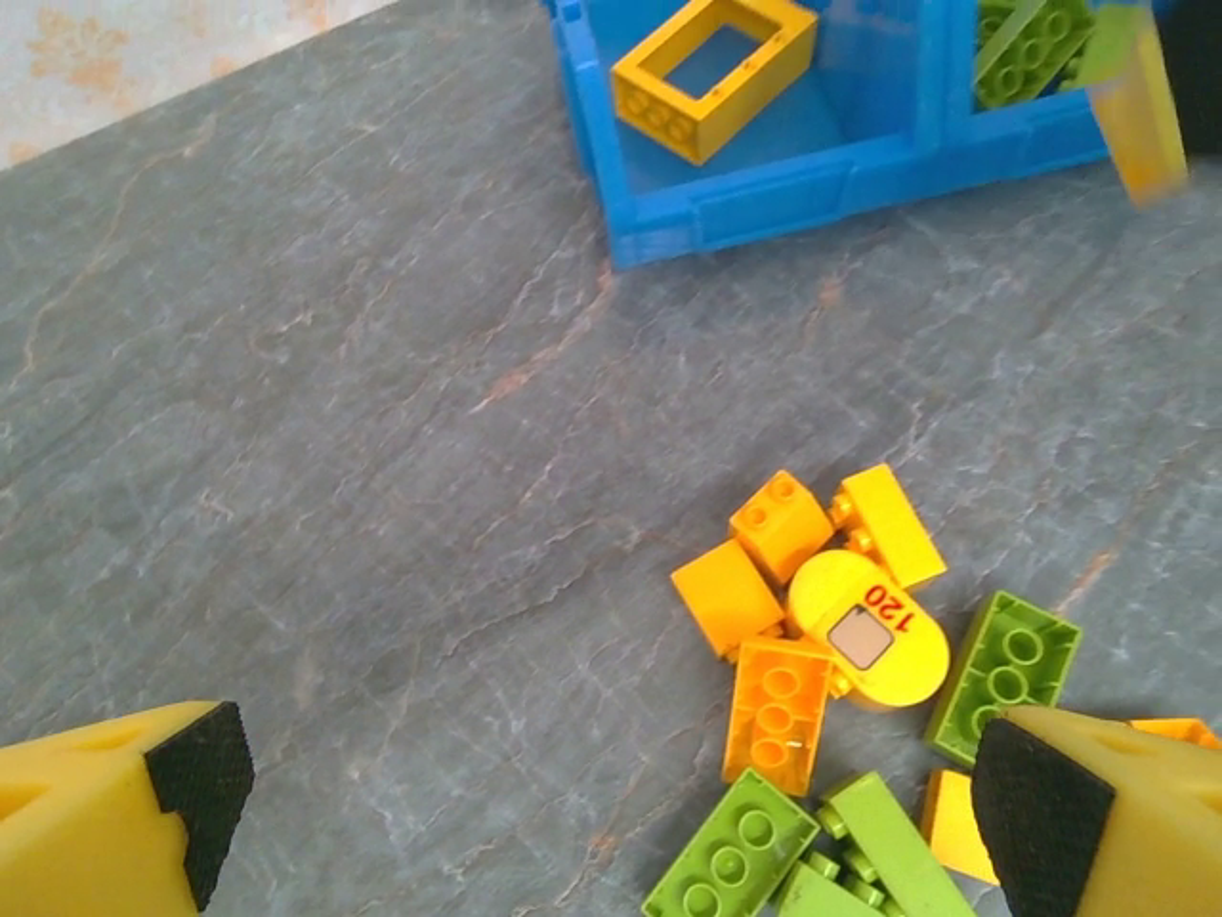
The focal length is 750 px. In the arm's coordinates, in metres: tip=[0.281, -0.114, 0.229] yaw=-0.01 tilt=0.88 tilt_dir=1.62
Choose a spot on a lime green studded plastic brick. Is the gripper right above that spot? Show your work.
Lime green studded plastic brick: pixel (1016, 658)
Going straight down, the gripper lands at: (662, 778)
Offset right in the picture ≈ 0.137 m
Offset up in the picture ≈ 0.040 m
Picture right, in the arm's axes = (cos(yaw), sin(yaw)) = (cos(-0.01), sin(-0.01)) = (1.000, -0.010)
Picture up, in the arm's axes = (-sin(yaw), cos(yaw)) = (0.010, 1.000)
Move = offset right × picture right + offset up × picture up = 0.137 × (1.000, -0.010) + 0.040 × (0.010, 1.000) = (0.137, 0.039) m
New position = tip + move = (0.281, -0.114) + (0.137, 0.039) = (0.418, -0.075) m
Length of the move = √(0.137² + 0.039²) = 0.142 m
Lined up (within 0.02 m)? 0.142 ≥ 0.02, so no
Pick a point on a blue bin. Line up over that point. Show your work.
Blue bin: pixel (881, 128)
Going straight down, the gripper lands at: (662, 778)
Offset right in the picture ≈ 0.118 m
Offset up in the picture ≈ 0.285 m
Picture right, in the arm's axes = (cos(yaw), sin(yaw)) = (cos(-0.01), sin(-0.01)) = (1.000, -0.010)
Picture up, in the arm's axes = (-sin(yaw), cos(yaw)) = (0.010, 1.000)
Move = offset right × picture right + offset up × picture up = 0.118 × (1.000, -0.010) + 0.285 × (0.010, 1.000) = (0.121, 0.284) m
New position = tip + move = (0.281, -0.114) + (0.121, 0.284) = (0.402, 0.170) m
Length of the move = √(0.121² + 0.284²) = 0.309 m
Lined up before moving (within 0.02 m)? 0.309 ≥ 0.02, so no
